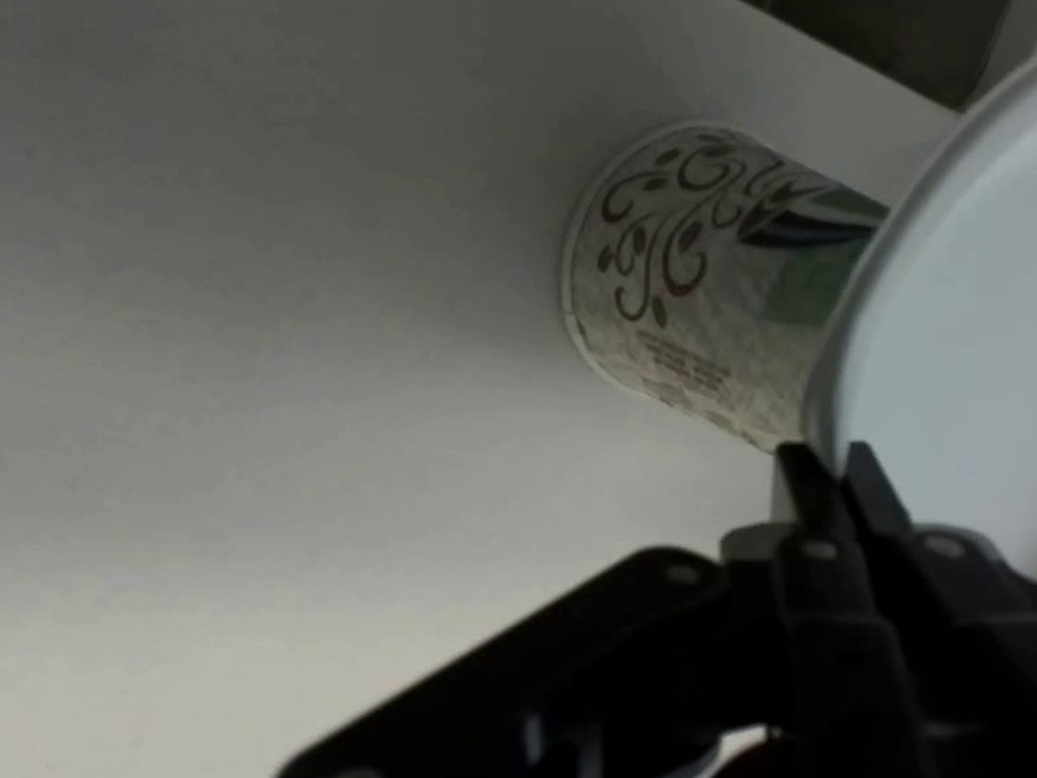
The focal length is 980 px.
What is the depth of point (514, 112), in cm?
25.5
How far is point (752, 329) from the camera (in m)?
0.219
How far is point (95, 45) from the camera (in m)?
0.204
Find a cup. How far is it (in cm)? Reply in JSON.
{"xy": [716, 240], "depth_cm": 23.3}
